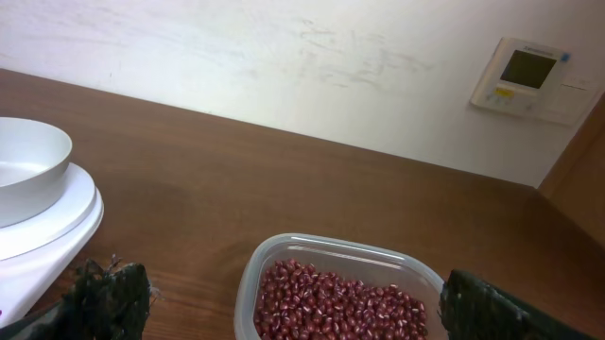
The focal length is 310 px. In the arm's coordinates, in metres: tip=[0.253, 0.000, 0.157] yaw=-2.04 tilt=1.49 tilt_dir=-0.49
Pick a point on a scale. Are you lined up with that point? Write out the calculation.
Scale: at (43, 241)
Going straight down, the gripper lands: below the picture
Error right in the picture ≈ -0.182 m
Error up in the picture ≈ 0.118 m
Picture right, in the arm's axes = (cos(yaw), sin(yaw)) = (cos(-2.04), sin(-2.04)) = (-0.452, -0.892)
Picture up, in the arm's axes = (-sin(yaw), cos(yaw)) = (0.892, -0.452)
Move = error right × picture right + error up × picture up = -0.182 × (-0.452, -0.892) + 0.118 × (0.892, -0.452) = (0.188, 0.109) m
Target = tip + move = (0.253, 0.000) + (0.188, 0.109) = (0.441, 0.109) m
Length of the move = √(0.188² + 0.109²) = 0.217 m
Lined up (within 0.02 m)? 0.217 ≥ 0.02, so no
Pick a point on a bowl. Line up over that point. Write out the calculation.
Bowl: at (34, 143)
Going straight down, the gripper lands: below the picture
Error right in the picture ≈ -0.240 m
Error up in the picture ≈ 0.199 m
Picture right, in the arm's axes = (cos(yaw), sin(yaw)) = (cos(-2.04), sin(-2.04)) = (-0.452, -0.892)
Picture up, in the arm's axes = (-sin(yaw), cos(yaw)) = (0.892, -0.452)
Move = error right × picture right + error up × picture up = -0.240 × (-0.452, -0.892) + 0.199 × (0.892, -0.452) = (0.286, 0.124) m
Target = tip + move = (0.253, 0.000) + (0.286, 0.124) = (0.539, 0.124) m
Length of the move = √(0.286² + 0.124²) = 0.312 m
Lined up already (within 0.02 m)? 0.312 ≥ 0.02, so no
